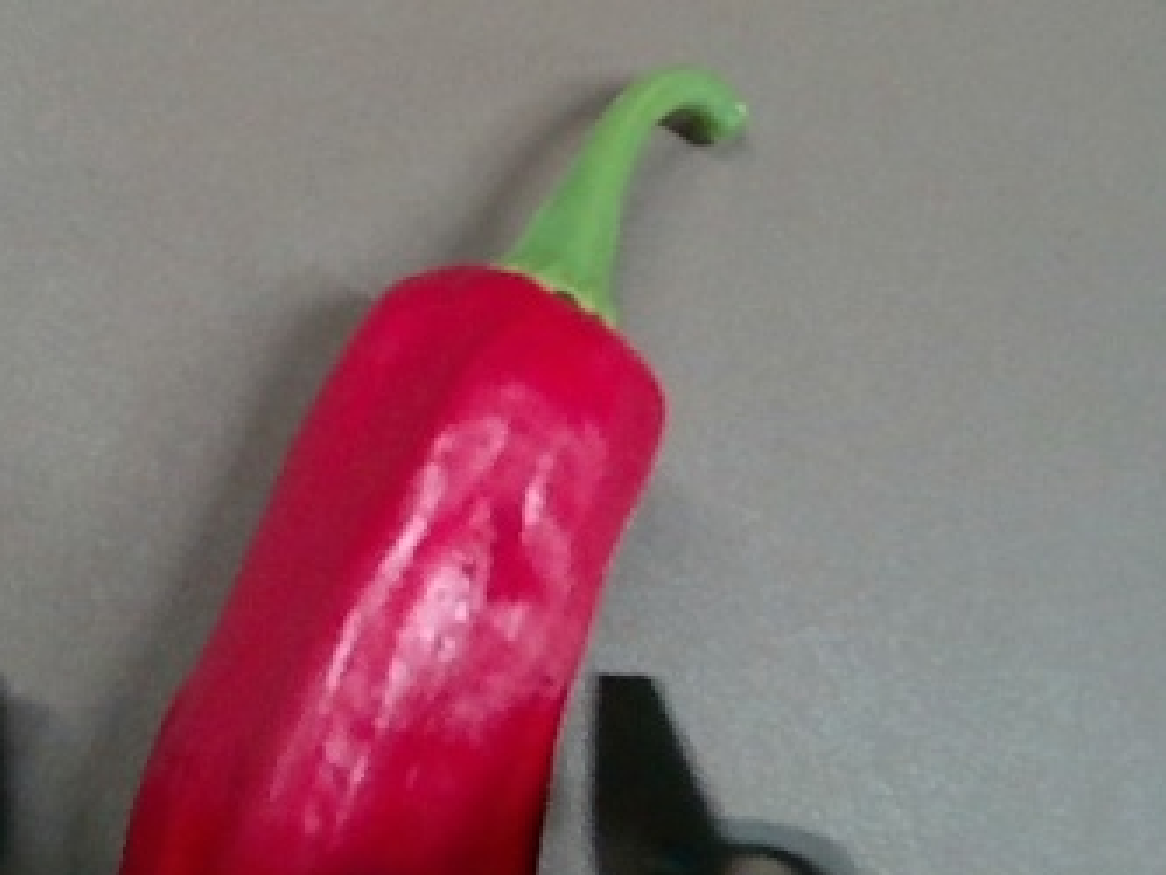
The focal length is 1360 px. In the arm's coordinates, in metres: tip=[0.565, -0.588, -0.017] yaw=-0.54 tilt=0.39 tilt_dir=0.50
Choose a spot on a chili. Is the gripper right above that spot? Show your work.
Chili: pixel (390, 726)
Going straight down, the gripper lands at: (297, 780)
Error right in the picture ≈ 0.001 m
Error up in the picture ≈ 0.010 m
Picture right, in the arm's axes = (cos(yaw), sin(yaw)) = (cos(-0.54), sin(-0.54)) = (0.858, -0.514)
Picture up, in the arm's axes = (-sin(yaw), cos(yaw)) = (0.514, 0.858)
Move = error right × picture right + error up × picture up = 0.001 × (0.858, -0.514) + 0.010 × (0.514, 0.858) = (0.006, 0.008) m
Goal = tip + move = (0.565, -0.588) + (0.006, 0.008) = (0.571, -0.580) m
Length of the move = √(0.006² + 0.008²) = 0.010 m
Lined up (within 0.02 m)? 0.010 < 0.02, so yes
